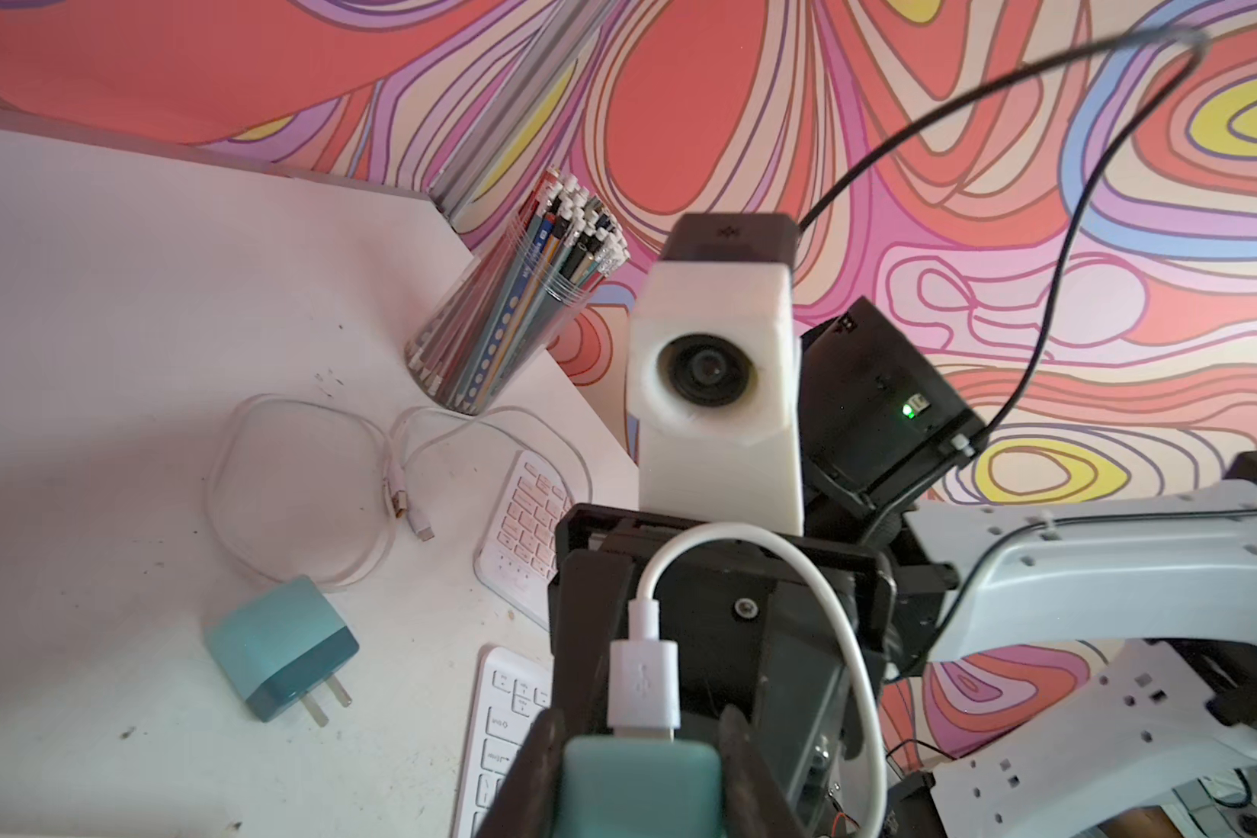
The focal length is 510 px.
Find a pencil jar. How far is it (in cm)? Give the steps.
Position in the image: (523, 290)
Endpoints: (423, 390), (571, 239)
Span in pixels = √((571 - 423)² + (390 - 239)²) = 211 px
True span ≈ 16.8 cm
Depth = focal length · true span / span in pixels = 510 · 16.8 / 211 = 40.6 cm
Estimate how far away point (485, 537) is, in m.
0.380
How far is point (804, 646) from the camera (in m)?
0.128
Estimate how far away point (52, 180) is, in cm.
28.2
